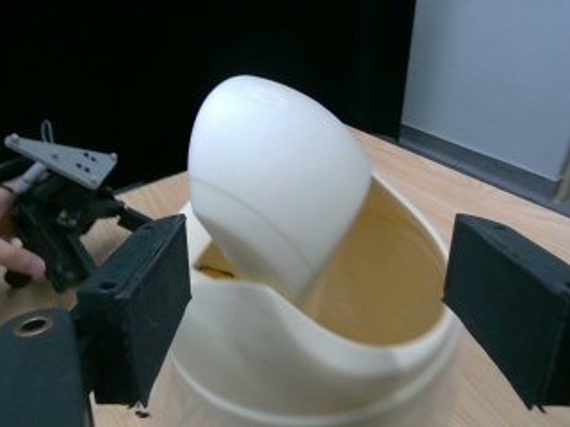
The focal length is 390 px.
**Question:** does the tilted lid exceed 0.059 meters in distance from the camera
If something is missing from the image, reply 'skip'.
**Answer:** yes

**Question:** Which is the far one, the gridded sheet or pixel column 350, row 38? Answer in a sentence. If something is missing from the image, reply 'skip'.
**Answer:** skip

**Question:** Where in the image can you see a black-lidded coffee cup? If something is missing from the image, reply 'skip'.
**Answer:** skip

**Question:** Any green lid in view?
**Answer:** no

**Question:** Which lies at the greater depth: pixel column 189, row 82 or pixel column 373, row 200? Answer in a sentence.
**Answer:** Pixel column 189, row 82 sits farther back.

